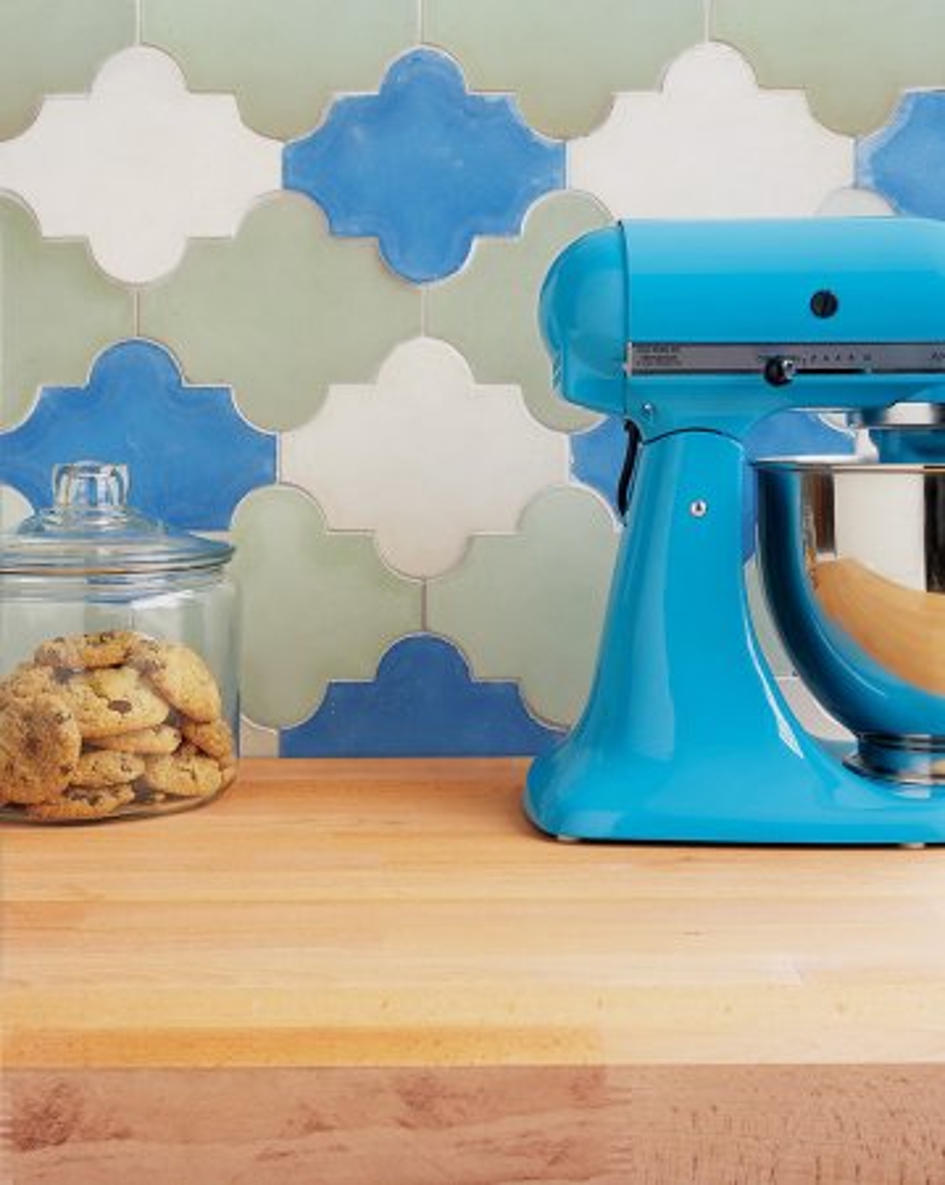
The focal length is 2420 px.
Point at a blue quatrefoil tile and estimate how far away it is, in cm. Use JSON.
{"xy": [419, 712], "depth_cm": 156.8}
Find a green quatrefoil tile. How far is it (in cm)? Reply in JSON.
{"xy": [280, 312], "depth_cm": 154.6}
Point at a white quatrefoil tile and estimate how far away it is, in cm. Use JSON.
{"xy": [425, 456], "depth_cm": 155.2}
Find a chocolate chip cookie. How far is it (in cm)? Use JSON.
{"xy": [114, 701], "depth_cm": 135.6}
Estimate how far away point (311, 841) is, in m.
1.349
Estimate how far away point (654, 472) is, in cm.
136.2
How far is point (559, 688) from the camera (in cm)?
156.9
